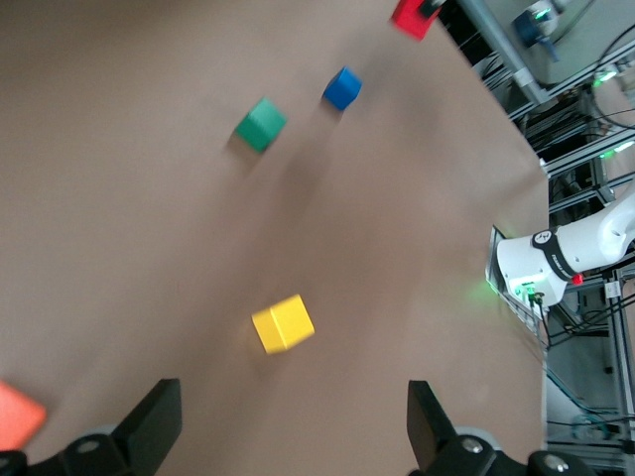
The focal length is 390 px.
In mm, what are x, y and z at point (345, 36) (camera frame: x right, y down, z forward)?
(58, -474, 879)

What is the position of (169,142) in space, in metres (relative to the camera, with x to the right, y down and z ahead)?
(-0.199, -0.131, 0.502)

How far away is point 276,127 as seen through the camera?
567 mm

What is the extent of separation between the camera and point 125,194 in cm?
44.5

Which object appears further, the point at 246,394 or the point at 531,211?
the point at 531,211

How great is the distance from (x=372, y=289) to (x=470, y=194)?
51.2cm

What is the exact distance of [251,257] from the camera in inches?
20.66

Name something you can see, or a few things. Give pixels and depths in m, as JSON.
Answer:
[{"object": "yellow cube", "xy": [284, 322], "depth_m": 0.471}]

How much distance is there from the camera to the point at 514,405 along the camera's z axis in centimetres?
80.9

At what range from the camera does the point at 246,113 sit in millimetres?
604

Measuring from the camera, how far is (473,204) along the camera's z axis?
1.001 m

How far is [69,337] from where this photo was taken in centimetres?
37.0

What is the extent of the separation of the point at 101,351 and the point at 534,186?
4.615 ft

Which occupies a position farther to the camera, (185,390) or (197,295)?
(197,295)

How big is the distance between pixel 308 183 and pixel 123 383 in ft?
1.286

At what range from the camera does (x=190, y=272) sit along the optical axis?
0.465m

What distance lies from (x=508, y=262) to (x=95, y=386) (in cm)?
89.9
